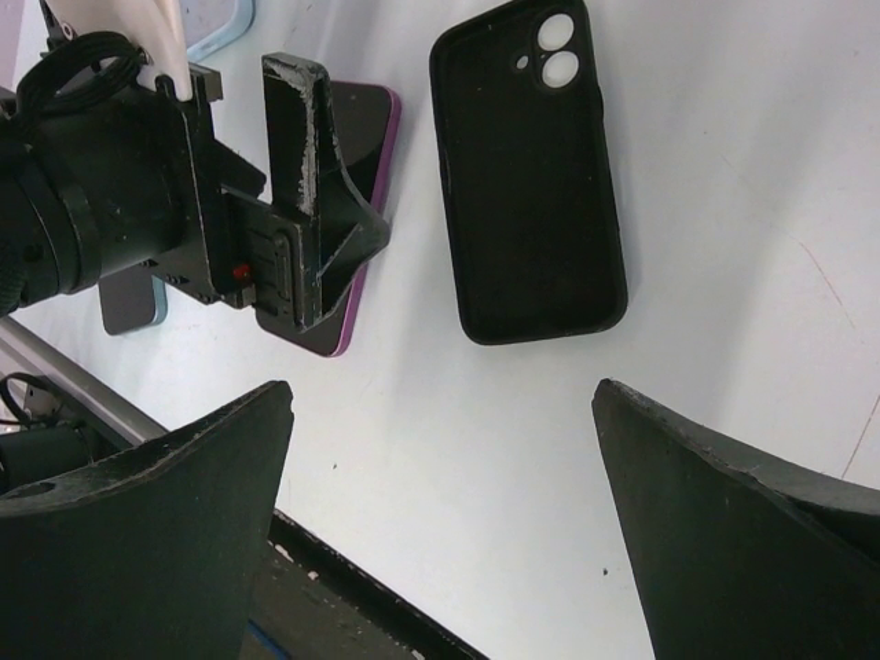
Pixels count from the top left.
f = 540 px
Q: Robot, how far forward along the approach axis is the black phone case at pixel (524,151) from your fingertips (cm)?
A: 13.6 centimeters.
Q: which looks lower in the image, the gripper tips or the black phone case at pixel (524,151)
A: The gripper tips.
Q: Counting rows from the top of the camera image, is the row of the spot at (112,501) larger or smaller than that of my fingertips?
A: Larger.
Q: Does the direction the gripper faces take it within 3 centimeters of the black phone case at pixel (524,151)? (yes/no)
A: No.
